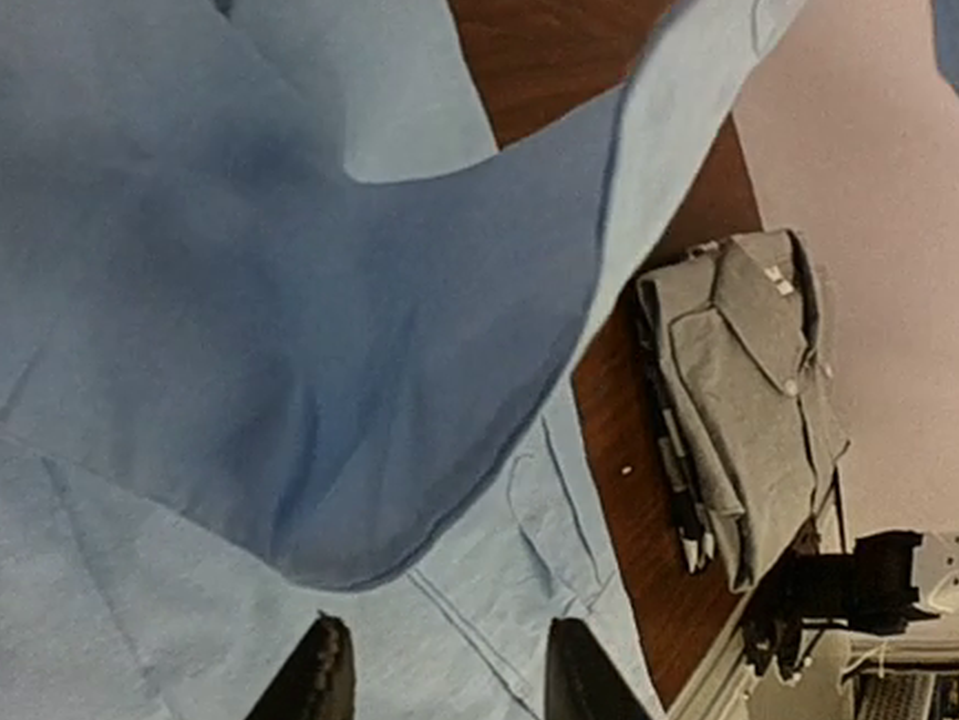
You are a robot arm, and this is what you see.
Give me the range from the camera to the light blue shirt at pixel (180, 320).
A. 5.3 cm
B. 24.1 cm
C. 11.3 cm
B. 24.1 cm
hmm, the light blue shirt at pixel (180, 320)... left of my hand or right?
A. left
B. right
A. left
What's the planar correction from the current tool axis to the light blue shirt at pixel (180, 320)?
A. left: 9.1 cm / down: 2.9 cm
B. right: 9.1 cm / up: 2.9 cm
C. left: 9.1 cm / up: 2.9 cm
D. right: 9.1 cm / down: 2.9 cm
A. left: 9.1 cm / down: 2.9 cm
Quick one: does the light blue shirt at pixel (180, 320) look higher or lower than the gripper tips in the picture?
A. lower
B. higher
B. higher
